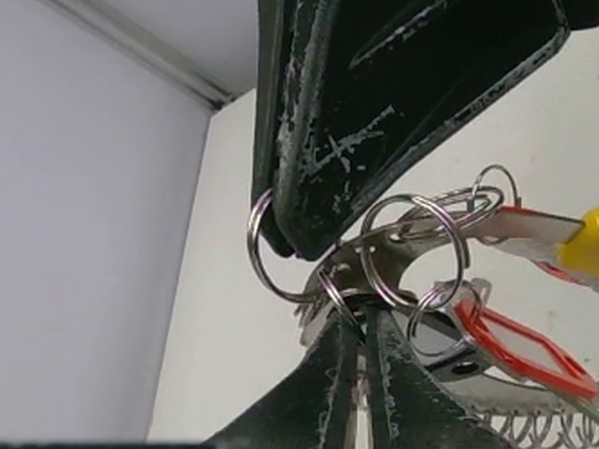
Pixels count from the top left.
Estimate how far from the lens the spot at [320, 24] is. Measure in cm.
13.1

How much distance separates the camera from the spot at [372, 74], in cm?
14.0

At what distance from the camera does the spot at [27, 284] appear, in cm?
73.5

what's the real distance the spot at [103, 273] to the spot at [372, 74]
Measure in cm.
69.9

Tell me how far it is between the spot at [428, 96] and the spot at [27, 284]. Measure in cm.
66.3

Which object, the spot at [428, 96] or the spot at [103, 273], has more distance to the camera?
spot at [103, 273]

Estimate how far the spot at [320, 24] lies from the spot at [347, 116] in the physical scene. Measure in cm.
1.8

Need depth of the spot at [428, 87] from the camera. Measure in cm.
14.9

